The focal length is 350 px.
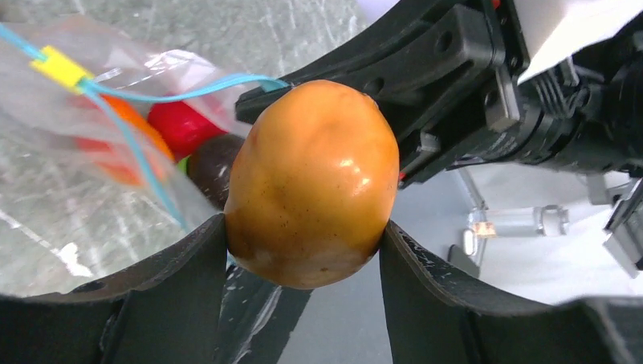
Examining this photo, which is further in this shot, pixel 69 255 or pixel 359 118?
pixel 69 255

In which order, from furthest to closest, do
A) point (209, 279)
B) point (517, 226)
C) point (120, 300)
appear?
point (517, 226) > point (209, 279) > point (120, 300)

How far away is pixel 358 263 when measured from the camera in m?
0.132

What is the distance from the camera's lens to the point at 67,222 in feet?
0.943

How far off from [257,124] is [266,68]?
36.6cm

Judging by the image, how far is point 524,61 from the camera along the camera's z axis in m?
0.120

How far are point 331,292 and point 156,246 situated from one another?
9.86 inches

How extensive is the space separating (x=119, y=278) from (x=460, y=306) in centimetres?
7.6

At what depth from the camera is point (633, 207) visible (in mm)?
497

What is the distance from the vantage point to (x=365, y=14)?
0.651 meters

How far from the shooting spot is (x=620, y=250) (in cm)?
53.9

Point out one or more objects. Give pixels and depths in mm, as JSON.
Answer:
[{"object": "bag", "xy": [79, 150], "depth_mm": 300}, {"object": "fruit", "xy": [311, 182], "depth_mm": 112}]

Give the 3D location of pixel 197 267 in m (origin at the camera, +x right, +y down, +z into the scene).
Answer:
(-0.036, 0.025, 0.100)

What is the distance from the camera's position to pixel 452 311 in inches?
2.55

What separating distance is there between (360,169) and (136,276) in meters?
0.071

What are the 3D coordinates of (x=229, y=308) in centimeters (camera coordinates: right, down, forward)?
(-10.2, 13.9, 37.9)

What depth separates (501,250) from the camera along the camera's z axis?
3.009 feet

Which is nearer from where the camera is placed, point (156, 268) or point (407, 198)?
point (156, 268)
